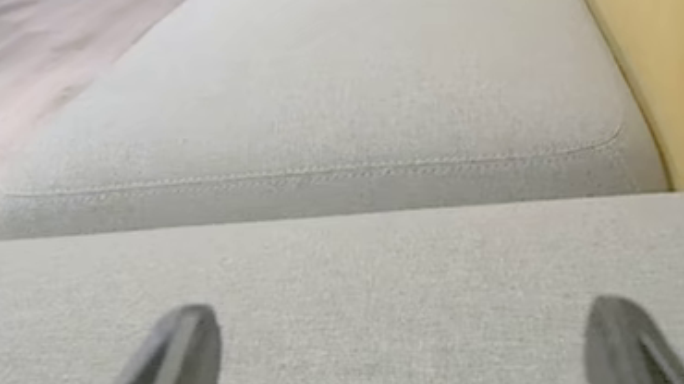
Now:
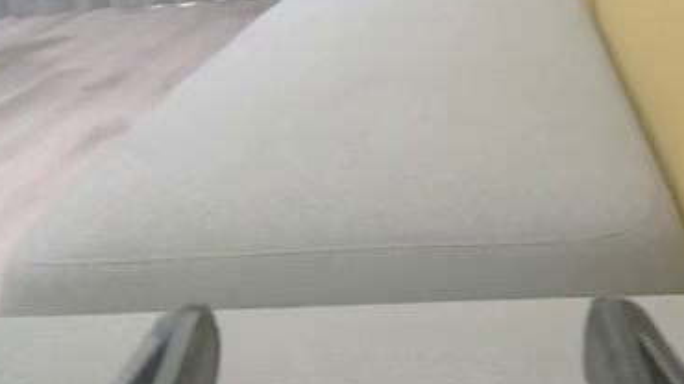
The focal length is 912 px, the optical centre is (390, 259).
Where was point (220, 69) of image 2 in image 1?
[192, 11]
